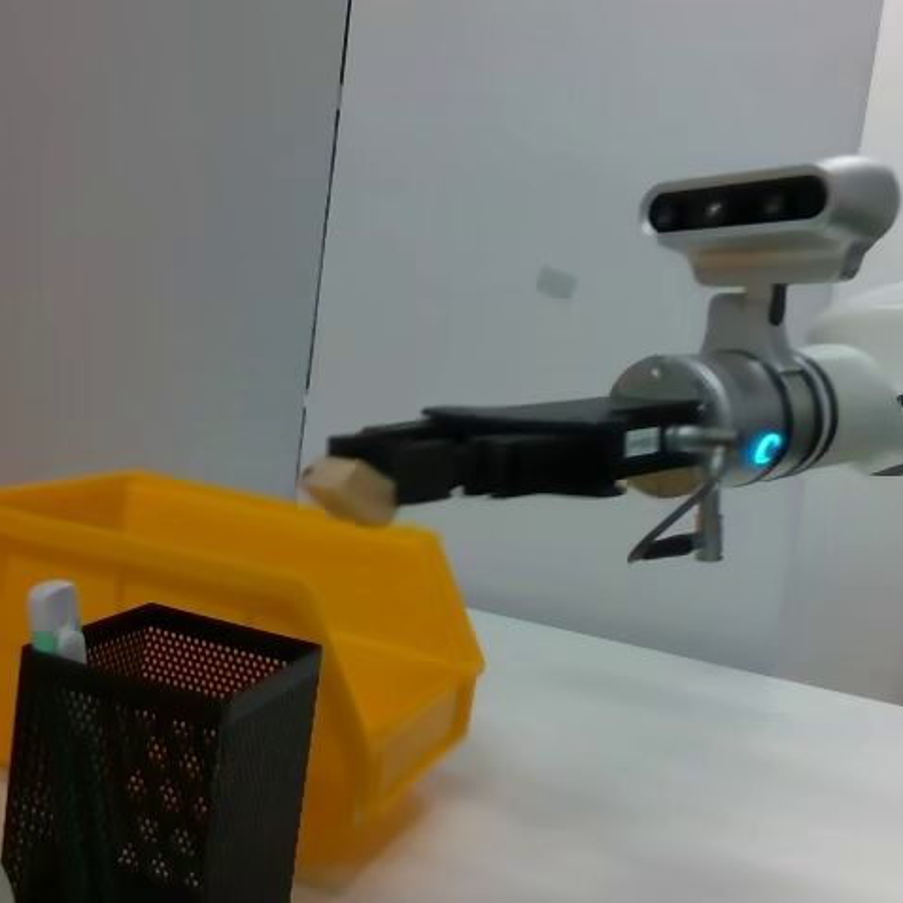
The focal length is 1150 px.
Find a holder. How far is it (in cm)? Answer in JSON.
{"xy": [163, 777], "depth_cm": 34.0}
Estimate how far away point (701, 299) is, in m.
0.856
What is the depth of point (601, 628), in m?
0.898
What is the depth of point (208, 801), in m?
0.335
